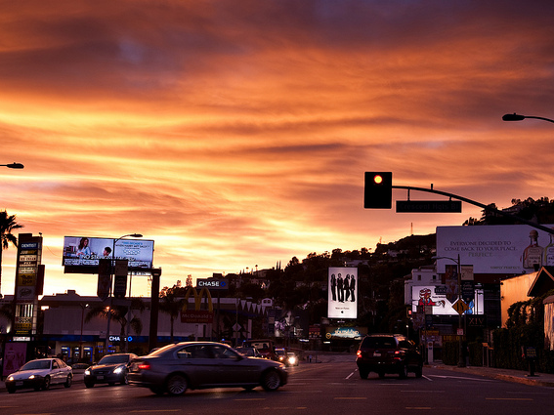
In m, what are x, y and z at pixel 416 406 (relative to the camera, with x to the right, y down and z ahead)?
(3.31, 4.72, 17.08)

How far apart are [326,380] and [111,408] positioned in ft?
53.3

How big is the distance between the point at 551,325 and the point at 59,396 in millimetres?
32543

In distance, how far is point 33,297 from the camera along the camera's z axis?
66827 mm

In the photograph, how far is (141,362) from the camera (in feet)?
70.0

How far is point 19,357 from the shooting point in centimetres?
4139

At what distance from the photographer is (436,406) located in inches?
678

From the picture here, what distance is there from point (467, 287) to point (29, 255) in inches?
1615

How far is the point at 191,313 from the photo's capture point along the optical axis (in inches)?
3018

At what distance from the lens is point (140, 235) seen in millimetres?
61196

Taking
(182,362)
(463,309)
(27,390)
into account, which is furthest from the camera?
(463,309)

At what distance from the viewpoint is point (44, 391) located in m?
31.4

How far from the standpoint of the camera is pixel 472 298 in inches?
2599

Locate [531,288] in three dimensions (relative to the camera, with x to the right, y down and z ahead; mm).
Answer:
(19265, 6150, 54654)

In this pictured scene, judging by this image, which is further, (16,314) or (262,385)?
(16,314)

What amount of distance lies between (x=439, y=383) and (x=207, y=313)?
49562mm

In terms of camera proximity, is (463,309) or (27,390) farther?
(463,309)

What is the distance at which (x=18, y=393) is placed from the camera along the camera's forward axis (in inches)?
1224

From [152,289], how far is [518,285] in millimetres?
37225

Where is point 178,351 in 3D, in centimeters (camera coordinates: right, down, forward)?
(-295, 429, 2157)

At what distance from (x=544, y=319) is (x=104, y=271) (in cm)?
4012

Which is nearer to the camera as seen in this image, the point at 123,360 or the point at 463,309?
the point at 123,360

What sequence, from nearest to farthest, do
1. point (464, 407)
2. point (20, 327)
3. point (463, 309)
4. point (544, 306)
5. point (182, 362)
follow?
point (464, 407)
point (182, 362)
point (544, 306)
point (463, 309)
point (20, 327)
